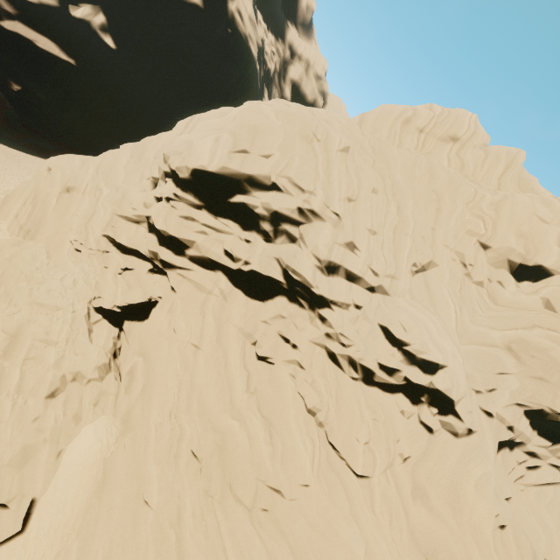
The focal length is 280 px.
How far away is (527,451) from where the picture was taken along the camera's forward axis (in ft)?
51.4

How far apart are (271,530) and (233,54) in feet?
204

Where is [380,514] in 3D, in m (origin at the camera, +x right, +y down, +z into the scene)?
(5.01, 11.71, 14.01)

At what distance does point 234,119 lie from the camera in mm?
18719

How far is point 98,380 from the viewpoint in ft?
47.6

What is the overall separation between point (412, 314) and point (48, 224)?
1034 inches

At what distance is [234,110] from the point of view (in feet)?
69.3

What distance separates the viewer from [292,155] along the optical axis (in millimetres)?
16188

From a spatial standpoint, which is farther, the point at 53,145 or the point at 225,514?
the point at 53,145

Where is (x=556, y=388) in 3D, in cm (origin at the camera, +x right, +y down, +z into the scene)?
(1445, 566, 1466)

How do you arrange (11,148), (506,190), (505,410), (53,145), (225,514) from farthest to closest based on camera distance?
(53,145) → (11,148) → (506,190) → (505,410) → (225,514)

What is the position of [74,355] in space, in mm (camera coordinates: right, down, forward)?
(-10271, 3789, 14016)

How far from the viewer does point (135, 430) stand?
1310 cm

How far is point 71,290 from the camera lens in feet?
53.4

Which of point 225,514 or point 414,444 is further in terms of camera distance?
point 414,444

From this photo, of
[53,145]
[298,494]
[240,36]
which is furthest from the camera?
[240,36]

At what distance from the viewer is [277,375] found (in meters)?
16.7

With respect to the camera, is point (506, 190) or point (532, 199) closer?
point (532, 199)

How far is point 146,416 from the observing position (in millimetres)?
13688

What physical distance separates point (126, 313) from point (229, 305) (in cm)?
661

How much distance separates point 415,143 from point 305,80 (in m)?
68.3

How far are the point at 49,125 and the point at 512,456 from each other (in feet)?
207

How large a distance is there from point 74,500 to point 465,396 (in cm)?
1885
